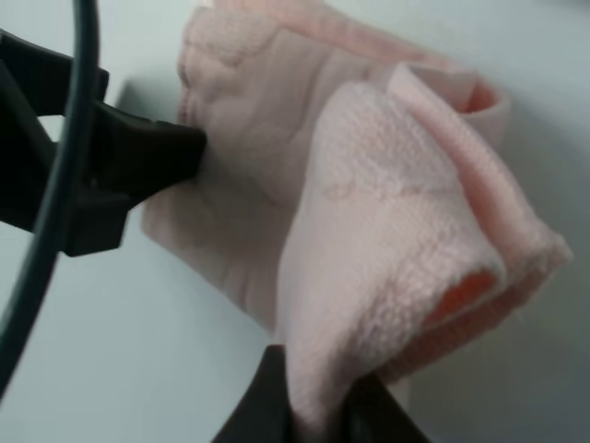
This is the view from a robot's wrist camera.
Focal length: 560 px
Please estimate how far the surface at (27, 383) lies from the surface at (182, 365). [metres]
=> 0.133 metres
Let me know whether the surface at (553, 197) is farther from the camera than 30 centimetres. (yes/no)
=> no
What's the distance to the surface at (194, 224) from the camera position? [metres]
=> 0.239 metres
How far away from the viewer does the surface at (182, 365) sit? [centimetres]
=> 26.7 centimetres
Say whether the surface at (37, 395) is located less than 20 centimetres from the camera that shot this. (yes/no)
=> no
